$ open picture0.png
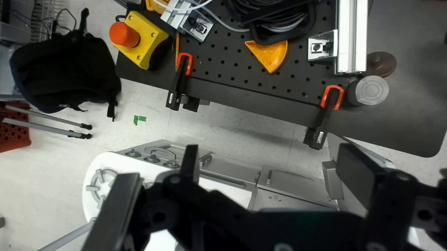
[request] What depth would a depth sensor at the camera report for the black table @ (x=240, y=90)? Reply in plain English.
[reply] The depth is 52.6 cm.
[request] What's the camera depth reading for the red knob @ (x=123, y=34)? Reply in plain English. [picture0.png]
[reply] Looks like 48.9 cm.
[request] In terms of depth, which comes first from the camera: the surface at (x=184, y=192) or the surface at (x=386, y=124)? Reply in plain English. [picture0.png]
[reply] The surface at (x=184, y=192).
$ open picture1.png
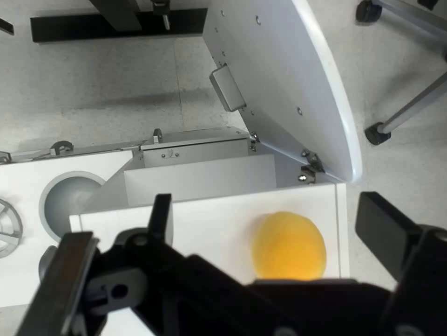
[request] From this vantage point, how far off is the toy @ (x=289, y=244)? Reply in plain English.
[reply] It's 27.4 cm away.
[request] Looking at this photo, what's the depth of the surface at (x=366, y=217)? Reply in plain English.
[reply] It's roughly 15.7 cm from the lens.
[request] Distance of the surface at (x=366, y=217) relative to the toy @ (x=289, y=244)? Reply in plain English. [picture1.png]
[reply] Straight line: 12.4 cm.
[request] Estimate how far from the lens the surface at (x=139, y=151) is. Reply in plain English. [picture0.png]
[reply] I'd estimate 95.6 cm.
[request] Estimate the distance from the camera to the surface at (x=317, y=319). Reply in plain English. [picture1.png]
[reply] 8.4 cm.
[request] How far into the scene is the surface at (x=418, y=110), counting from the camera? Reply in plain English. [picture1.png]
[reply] Estimated at 106.4 cm.
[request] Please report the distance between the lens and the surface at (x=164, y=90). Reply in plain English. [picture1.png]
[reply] Roughly 110.5 cm from the viewpoint.
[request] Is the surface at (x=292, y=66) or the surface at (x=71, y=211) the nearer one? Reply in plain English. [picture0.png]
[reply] The surface at (x=292, y=66) is the nearer one.
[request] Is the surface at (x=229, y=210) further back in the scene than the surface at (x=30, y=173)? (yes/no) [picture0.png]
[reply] no
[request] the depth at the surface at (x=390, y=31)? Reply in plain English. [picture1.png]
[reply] 113.3 cm from the camera.
